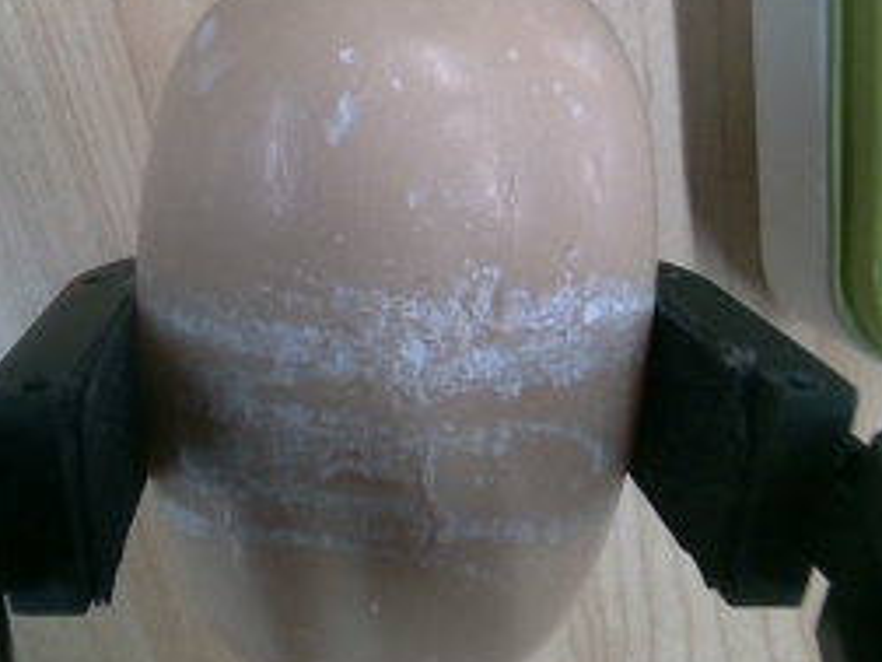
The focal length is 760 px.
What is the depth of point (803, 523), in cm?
6.7
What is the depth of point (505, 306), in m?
0.062
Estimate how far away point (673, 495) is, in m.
0.077
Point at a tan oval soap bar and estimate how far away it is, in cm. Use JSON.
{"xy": [397, 215], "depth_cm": 6.1}
